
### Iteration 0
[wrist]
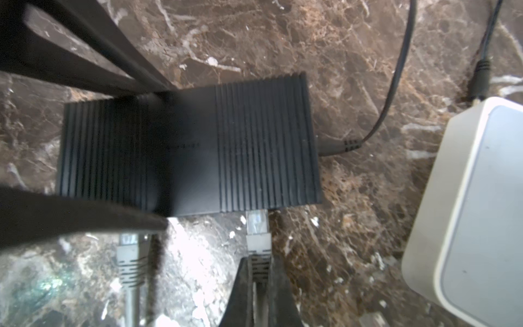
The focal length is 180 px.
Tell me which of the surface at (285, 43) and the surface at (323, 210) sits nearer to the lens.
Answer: the surface at (323, 210)
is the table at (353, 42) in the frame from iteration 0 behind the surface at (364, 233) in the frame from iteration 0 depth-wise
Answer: yes
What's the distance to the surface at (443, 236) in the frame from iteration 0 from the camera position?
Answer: 8.5 centimetres

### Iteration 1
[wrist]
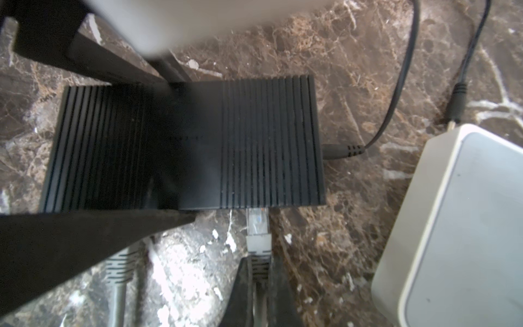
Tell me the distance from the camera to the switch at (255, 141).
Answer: 9.2 centimetres
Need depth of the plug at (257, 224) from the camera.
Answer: 9.5 centimetres
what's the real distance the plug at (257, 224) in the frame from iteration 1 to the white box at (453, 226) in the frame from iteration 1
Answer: 9.3 centimetres

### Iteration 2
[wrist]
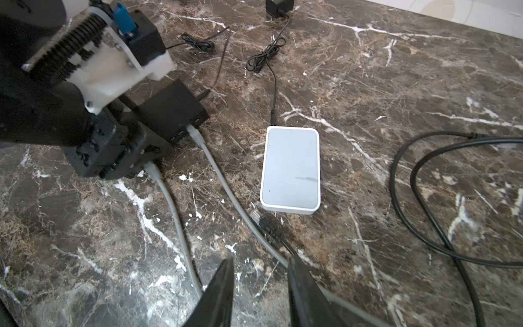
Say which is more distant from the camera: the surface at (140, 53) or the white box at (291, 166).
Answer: the white box at (291, 166)
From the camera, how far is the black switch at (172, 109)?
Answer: 26.7 centimetres
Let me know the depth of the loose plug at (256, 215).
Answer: 21.6 centimetres

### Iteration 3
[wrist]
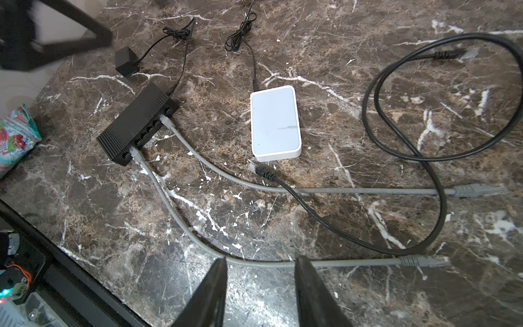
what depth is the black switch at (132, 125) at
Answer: 32.1 centimetres
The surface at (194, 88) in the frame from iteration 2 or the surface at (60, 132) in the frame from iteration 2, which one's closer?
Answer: the surface at (60, 132) in the frame from iteration 2
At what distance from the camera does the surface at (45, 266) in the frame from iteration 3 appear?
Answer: 29.5 centimetres
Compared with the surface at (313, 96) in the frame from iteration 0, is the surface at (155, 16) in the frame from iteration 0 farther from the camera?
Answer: yes
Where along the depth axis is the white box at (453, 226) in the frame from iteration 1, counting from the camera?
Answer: 8.6 centimetres
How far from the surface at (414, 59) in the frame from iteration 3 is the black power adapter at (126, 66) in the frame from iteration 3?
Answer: 52.6 centimetres
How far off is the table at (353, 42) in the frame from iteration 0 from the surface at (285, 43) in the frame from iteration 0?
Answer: 5.0 centimetres
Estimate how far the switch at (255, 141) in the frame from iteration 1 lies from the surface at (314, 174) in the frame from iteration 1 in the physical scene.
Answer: 3.3 centimetres
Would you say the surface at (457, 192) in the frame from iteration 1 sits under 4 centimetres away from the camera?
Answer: no
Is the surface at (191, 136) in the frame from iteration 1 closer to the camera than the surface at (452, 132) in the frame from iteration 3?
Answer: yes
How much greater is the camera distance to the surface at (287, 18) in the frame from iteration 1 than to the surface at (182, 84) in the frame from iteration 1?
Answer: 4.1 centimetres
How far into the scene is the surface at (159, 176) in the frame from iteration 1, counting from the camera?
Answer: 9.0 centimetres
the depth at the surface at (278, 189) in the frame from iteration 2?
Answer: 21.6 centimetres
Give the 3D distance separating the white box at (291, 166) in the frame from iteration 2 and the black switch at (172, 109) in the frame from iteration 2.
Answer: 18.8 centimetres
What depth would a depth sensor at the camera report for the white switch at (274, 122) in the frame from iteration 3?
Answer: 26.6 centimetres
